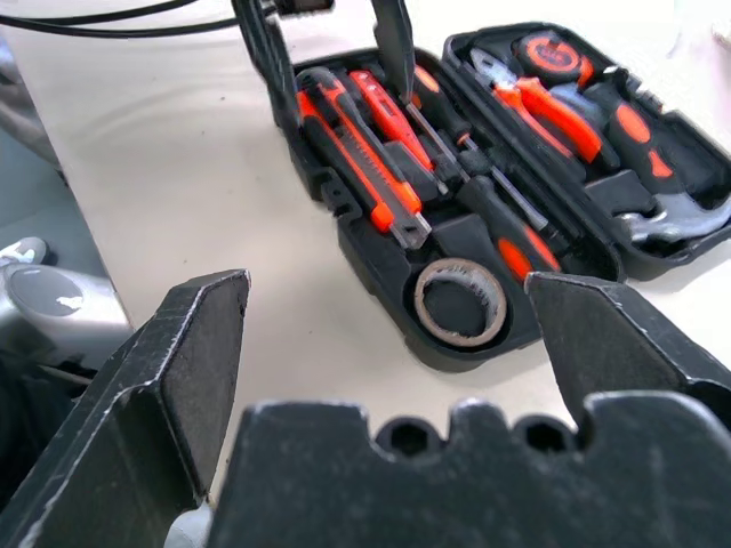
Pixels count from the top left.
Input: Estimate the camera's range to point 511,91. Use inches. Digits only.
Output: 13.1
Input: Estimate the camera's range to point 399,316. Use inches. Digits only.
Output: 9.0
Input: Estimate the camera's range to point 408,321. Use inches. Digits only.
Output: 8.8
Input: Estimate the camera's range to point 343,504. Use inches. Digits only.
Output: 1.7
